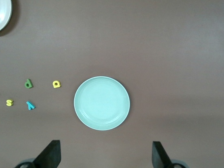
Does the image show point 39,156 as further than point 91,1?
No

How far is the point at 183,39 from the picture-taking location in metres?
0.522

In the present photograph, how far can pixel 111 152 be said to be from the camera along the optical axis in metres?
0.606

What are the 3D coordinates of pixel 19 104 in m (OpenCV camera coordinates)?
(-0.352, 0.078, 0.604)

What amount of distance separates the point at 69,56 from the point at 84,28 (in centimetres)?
10.8

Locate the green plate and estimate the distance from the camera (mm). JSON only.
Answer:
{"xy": [102, 103], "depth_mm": 572}

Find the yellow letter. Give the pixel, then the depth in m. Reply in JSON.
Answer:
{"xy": [56, 84], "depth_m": 0.580}

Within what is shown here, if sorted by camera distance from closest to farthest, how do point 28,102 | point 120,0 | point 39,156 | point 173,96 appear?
point 39,156, point 120,0, point 173,96, point 28,102

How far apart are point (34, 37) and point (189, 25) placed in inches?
21.09

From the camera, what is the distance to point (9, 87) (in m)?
0.596

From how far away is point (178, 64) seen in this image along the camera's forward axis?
53.6cm

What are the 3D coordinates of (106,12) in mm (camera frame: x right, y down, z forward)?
(-19, -239, 529)

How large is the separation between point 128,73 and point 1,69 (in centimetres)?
46.7

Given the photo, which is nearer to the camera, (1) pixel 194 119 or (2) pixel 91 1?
(2) pixel 91 1

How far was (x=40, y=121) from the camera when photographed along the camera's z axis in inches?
23.99

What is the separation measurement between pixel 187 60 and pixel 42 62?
1.688ft

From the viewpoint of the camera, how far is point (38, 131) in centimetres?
61.7

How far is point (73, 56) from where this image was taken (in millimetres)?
560

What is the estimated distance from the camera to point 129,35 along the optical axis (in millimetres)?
534
